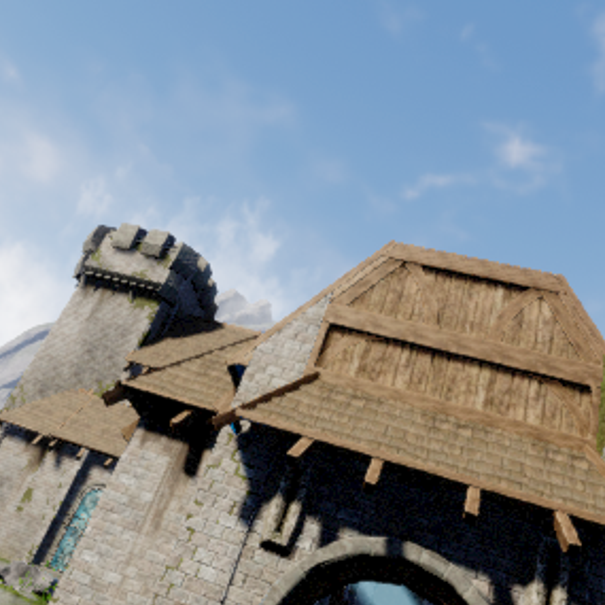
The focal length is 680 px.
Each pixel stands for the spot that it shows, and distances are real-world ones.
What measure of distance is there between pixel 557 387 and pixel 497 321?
1.40m

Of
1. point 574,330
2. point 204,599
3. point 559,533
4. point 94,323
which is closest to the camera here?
point 559,533

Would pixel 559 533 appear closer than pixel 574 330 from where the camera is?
Yes

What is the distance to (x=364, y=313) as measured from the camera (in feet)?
39.1

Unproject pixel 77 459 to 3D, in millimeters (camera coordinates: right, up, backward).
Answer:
(-10732, -7393, -32838)

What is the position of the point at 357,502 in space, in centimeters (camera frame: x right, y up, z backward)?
(78, -286, -1024)

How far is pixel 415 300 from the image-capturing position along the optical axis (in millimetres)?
12080

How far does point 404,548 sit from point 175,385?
21.6 feet

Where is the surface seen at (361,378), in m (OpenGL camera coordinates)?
(0.95, -1.21, -11.23)

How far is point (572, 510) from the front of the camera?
30.0 feet

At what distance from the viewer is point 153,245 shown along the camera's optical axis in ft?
141

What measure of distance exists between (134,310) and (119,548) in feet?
96.8

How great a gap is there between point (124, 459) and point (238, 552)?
195 inches

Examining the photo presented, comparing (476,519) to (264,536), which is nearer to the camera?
(476,519)

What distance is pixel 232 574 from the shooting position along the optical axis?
981 cm

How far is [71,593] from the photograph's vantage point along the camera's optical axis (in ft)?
41.9

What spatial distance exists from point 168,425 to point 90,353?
90.5 feet

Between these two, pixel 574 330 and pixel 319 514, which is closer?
pixel 319 514

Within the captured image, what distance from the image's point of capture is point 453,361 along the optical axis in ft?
37.3

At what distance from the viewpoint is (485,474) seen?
9670 mm

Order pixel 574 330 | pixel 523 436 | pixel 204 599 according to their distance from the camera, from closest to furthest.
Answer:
pixel 204 599 → pixel 523 436 → pixel 574 330

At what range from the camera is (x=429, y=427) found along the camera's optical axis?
1049cm

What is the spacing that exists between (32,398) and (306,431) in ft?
108
